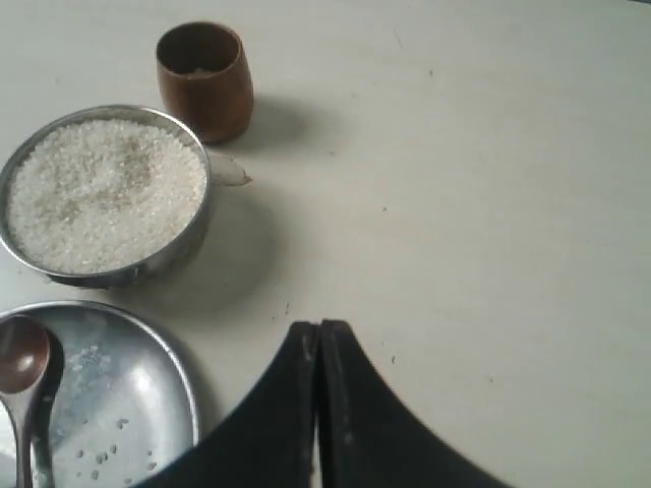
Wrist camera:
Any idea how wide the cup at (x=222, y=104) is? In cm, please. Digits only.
7.0

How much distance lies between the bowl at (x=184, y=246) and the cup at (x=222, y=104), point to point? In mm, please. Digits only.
123

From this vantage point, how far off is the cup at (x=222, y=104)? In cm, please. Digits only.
39.0

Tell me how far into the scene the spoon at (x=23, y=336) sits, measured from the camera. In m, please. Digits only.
0.331

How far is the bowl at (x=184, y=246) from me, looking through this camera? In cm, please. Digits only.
33.2

